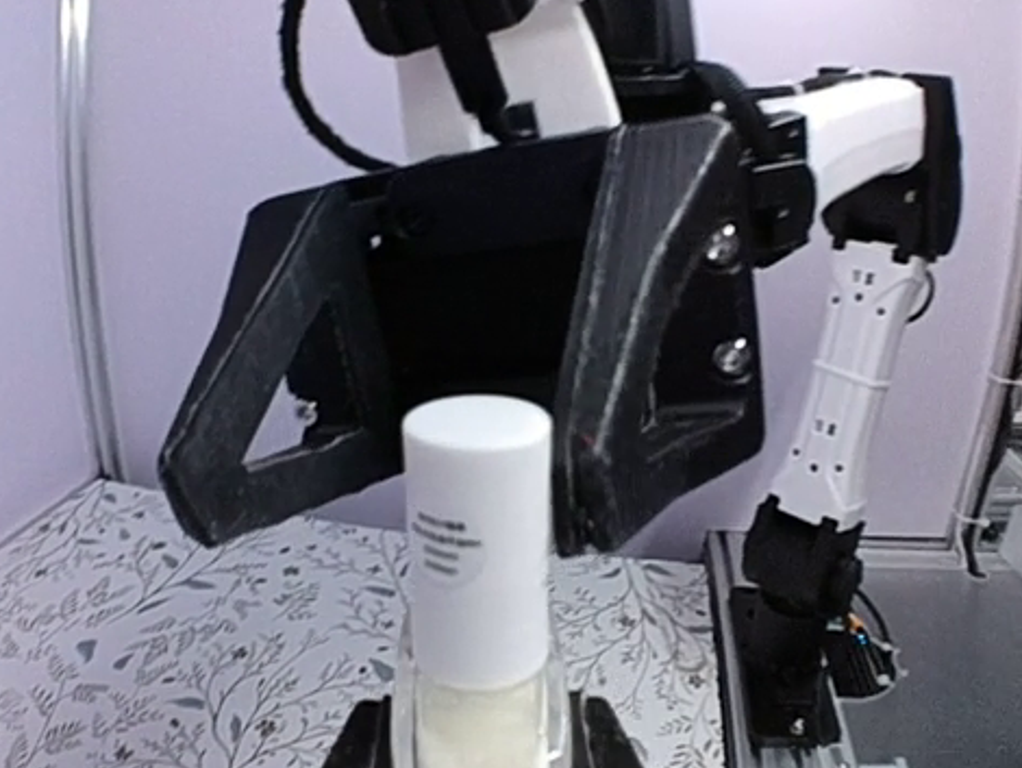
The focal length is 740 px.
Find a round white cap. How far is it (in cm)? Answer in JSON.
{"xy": [477, 453], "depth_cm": 7.0}
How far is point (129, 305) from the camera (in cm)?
81.2
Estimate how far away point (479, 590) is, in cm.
7.3
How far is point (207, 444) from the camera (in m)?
0.103
